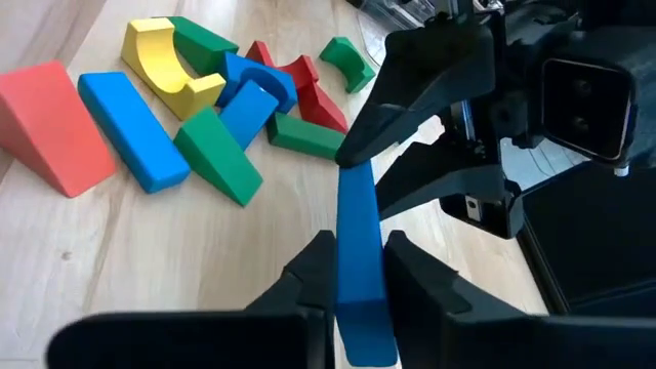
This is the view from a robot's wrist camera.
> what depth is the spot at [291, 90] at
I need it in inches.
Approximately 10.7 inches.
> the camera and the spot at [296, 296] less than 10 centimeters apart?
Yes.
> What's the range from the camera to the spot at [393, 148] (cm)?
Approximately 38.4 centimeters.
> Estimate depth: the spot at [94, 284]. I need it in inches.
Approximately 5.9 inches.
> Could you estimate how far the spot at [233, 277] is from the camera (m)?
Approximately 0.193 meters.
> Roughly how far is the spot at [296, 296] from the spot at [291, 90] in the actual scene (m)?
Approximately 0.233 meters.
